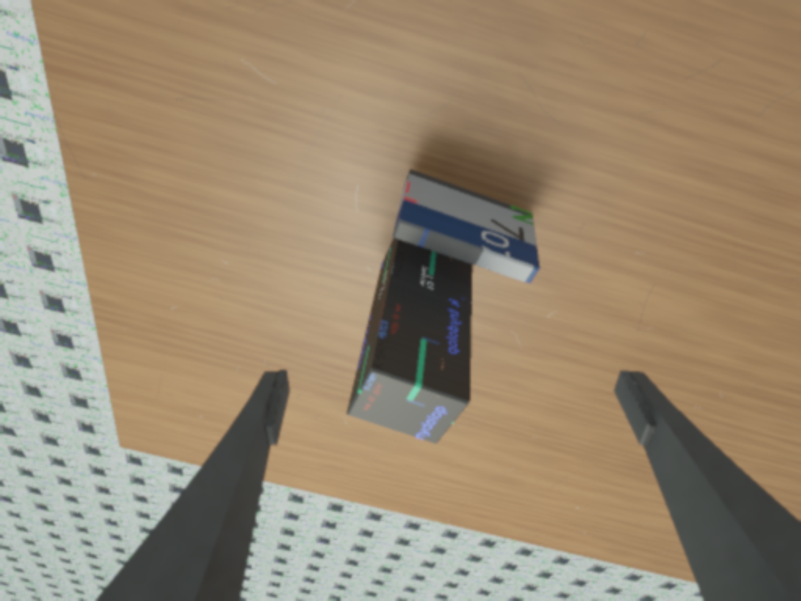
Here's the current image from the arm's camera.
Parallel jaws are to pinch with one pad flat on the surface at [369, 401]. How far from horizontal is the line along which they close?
approx. 90°
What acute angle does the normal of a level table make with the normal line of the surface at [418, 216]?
approx. 89°
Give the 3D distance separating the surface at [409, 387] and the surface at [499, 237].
approx. 7.2 centimeters
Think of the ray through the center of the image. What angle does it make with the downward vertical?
approx. 42°
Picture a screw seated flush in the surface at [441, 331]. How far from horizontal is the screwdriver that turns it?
approx. 0°
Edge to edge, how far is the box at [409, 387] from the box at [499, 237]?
approx. 1.7 centimeters
